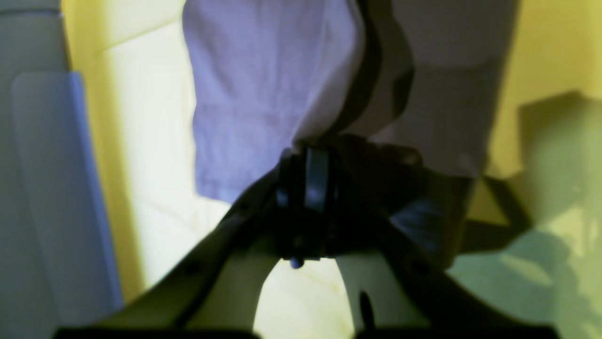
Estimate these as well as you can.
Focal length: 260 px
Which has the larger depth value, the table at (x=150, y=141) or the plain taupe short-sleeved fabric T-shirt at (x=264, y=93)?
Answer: The table is deeper.
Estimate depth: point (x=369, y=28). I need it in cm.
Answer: It's roughly 14.7 centimetres from the lens.
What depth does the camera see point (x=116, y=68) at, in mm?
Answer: Roughly 366 millimetres.
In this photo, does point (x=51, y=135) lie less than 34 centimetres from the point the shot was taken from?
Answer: No.
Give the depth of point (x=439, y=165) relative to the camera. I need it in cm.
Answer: Point (x=439, y=165) sits about 14.2 centimetres away.
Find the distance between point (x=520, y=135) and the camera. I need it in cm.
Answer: That's 12.3 centimetres.
